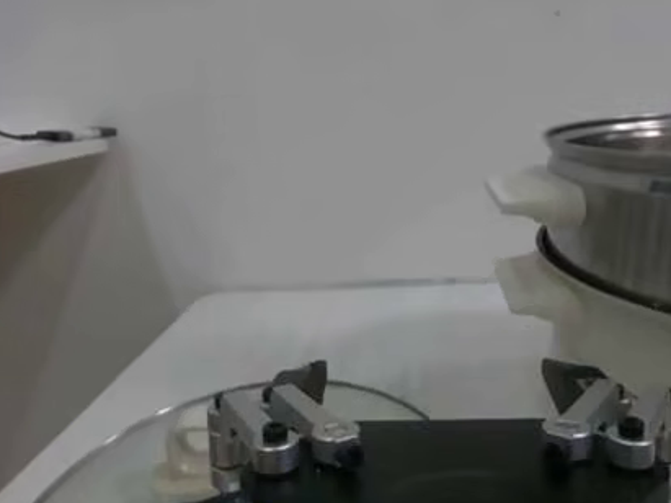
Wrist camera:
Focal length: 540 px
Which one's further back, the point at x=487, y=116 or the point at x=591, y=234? point at x=487, y=116
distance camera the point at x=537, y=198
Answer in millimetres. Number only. 275
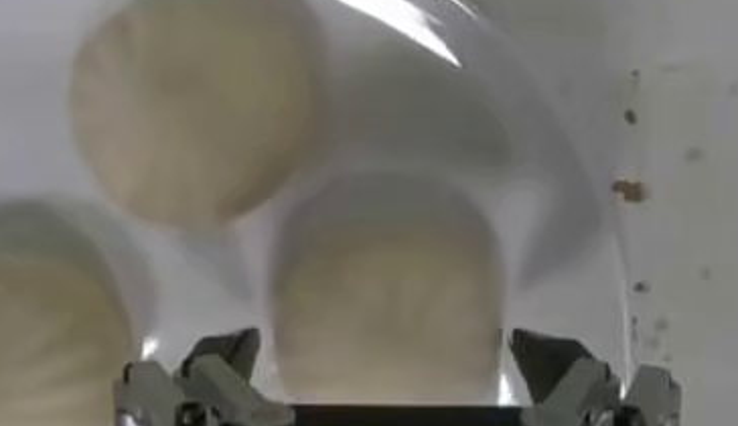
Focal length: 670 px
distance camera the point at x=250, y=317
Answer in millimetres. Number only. 260
